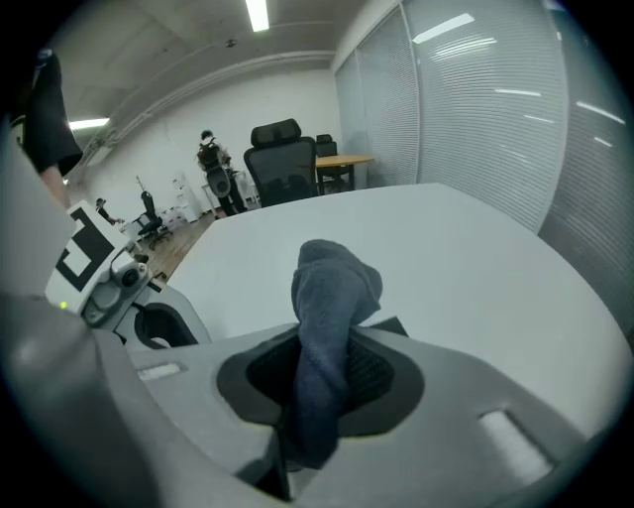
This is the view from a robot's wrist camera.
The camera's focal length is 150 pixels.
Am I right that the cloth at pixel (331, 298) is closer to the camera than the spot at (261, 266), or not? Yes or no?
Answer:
yes
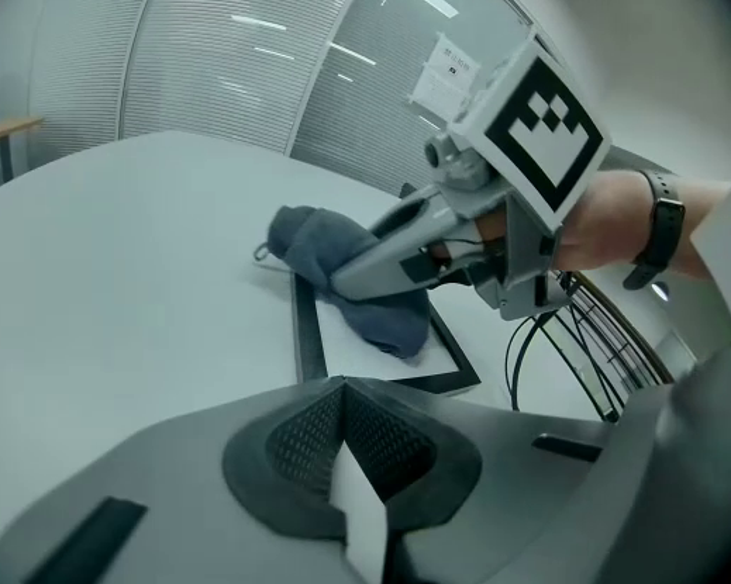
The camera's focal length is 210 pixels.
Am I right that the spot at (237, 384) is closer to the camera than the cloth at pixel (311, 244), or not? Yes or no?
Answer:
yes
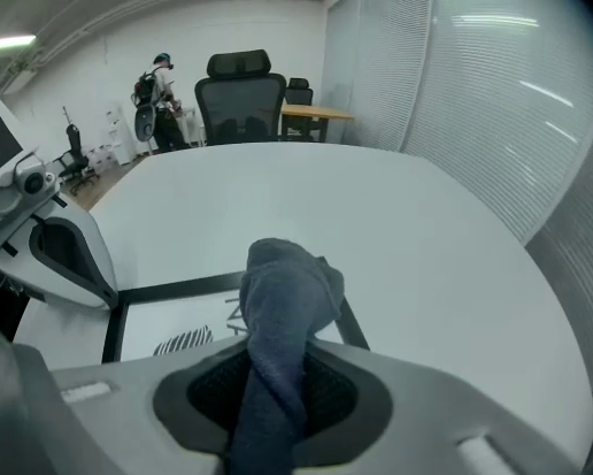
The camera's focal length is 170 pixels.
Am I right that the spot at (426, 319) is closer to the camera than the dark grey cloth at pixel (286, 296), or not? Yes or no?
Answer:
no
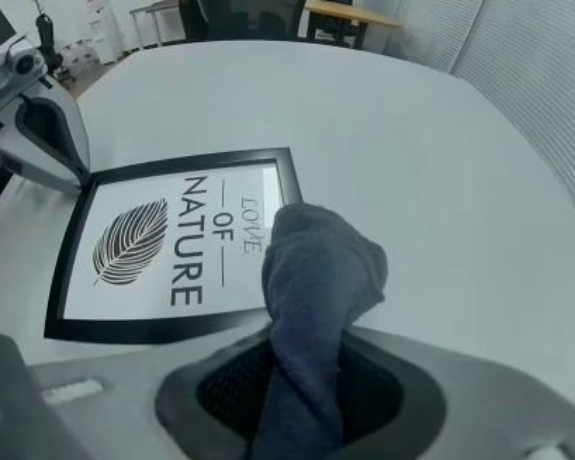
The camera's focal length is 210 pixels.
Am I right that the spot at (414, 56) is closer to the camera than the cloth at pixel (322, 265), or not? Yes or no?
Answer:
no
